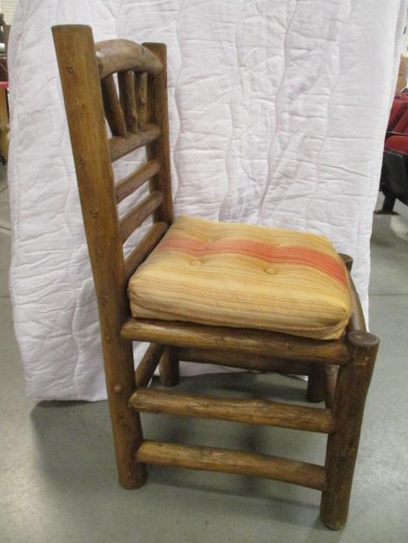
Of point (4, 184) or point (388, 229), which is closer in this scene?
point (388, 229)

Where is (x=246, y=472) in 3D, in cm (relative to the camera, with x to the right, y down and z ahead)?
(7, 33, 73)

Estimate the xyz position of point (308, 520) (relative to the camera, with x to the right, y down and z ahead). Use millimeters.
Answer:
(182, 434, 761)

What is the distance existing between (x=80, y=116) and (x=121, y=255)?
20 cm

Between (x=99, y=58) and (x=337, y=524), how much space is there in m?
0.80

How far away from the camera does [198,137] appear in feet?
2.93

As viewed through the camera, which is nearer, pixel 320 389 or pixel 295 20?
pixel 295 20

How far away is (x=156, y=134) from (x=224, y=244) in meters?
0.24

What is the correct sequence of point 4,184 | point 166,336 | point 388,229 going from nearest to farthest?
1. point 166,336
2. point 388,229
3. point 4,184

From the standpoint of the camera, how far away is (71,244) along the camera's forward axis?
0.88 m

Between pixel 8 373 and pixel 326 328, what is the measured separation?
84cm

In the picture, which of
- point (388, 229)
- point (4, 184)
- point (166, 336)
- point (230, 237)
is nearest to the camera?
point (166, 336)

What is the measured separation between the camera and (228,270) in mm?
652

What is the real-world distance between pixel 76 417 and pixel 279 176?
0.70m

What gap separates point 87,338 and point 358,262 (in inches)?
24.9

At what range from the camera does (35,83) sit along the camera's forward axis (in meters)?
0.76

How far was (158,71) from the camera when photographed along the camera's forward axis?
769 mm

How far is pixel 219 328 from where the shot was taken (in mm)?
633

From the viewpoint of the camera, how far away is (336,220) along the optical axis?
3.16 feet

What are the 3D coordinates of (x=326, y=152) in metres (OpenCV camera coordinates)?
(0.25, -0.25, 0.91)

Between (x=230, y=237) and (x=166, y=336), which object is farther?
(x=230, y=237)

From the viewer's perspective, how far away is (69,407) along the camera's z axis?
1.01 metres

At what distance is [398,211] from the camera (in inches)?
97.3
